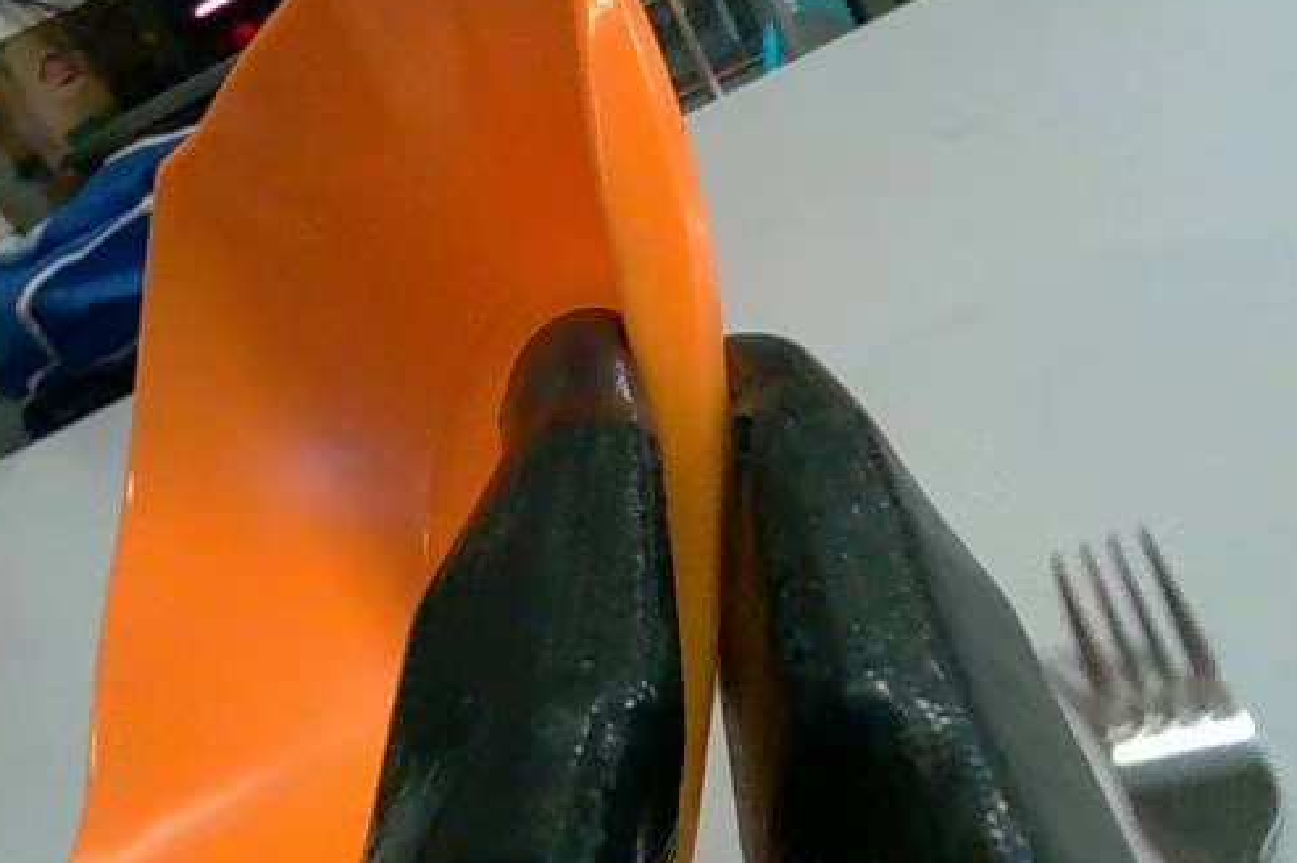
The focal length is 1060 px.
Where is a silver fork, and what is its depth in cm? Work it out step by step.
Pixel: (1187, 756)
Edge pixels: (1117, 771), (1245, 709)
Apparent span = sqrt((1245 - 1117)**2 + (771 - 709)**2) = 142 px
True span ~ 2.6 cm
Distance = focal length * true span / apparent span = 1060 * 2.6 / 142 = 19.4 cm
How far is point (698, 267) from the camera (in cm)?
8.0
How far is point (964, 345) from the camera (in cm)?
33.9
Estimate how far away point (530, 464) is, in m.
0.07
